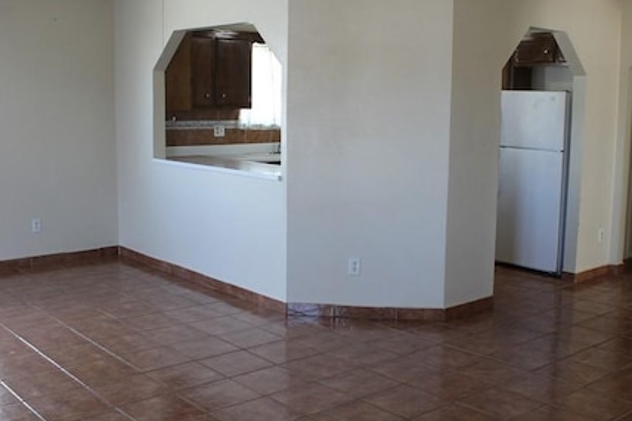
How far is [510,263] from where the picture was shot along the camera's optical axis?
21.7ft

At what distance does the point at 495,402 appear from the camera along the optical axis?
3.73 metres

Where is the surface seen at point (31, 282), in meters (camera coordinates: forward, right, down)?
(6.02, -2.22, 0.56)

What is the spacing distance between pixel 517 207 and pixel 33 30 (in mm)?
4317

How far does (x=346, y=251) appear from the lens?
510 centimetres

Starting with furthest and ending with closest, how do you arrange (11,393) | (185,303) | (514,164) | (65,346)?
1. (514,164)
2. (185,303)
3. (65,346)
4. (11,393)

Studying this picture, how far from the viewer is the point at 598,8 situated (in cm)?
591

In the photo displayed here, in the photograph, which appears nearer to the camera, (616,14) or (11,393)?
(11,393)

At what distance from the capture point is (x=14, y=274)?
20.7 ft

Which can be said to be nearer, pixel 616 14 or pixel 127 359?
pixel 127 359

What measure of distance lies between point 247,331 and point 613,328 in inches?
93.4

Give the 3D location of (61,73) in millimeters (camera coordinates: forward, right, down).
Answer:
(6549, -2176, -1174)

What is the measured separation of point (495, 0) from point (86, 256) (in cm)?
415

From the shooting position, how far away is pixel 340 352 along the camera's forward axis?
4452 mm

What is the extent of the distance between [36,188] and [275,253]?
8.31 ft

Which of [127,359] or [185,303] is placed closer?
[127,359]

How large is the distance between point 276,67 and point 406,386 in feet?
16.5

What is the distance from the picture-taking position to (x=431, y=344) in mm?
4599

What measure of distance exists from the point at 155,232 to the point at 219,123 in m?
1.63

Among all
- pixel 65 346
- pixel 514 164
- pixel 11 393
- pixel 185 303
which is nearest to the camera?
pixel 11 393

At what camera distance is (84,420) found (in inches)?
137

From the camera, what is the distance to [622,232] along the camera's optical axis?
21.3 ft

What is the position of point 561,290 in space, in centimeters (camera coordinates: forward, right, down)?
(593, 191, 62)
